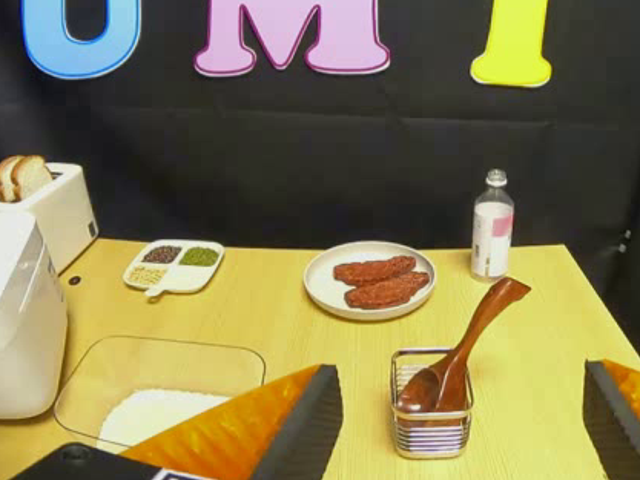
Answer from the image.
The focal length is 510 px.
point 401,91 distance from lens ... 81 centimeters
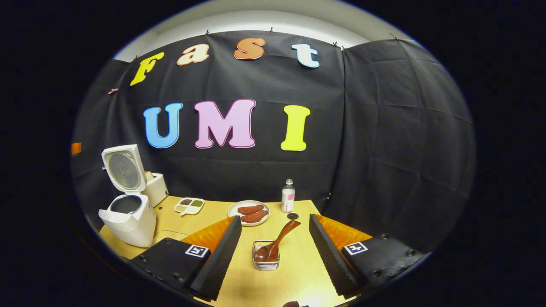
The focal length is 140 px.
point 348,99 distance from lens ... 76 centimeters
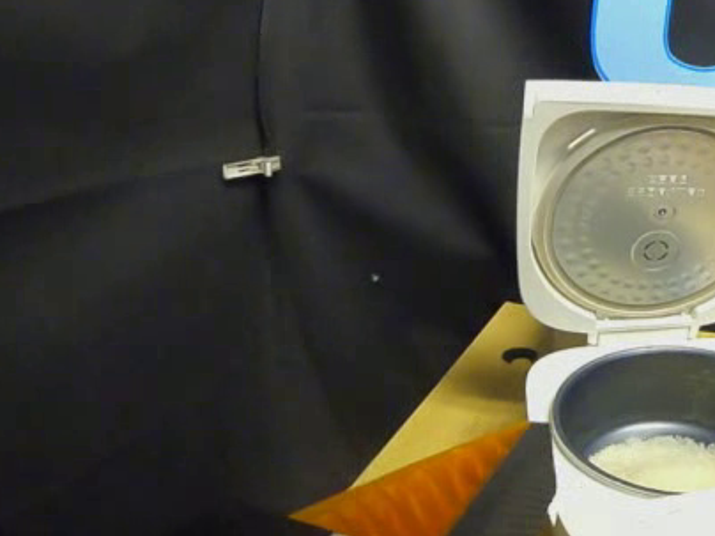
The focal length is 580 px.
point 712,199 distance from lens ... 38 centimeters
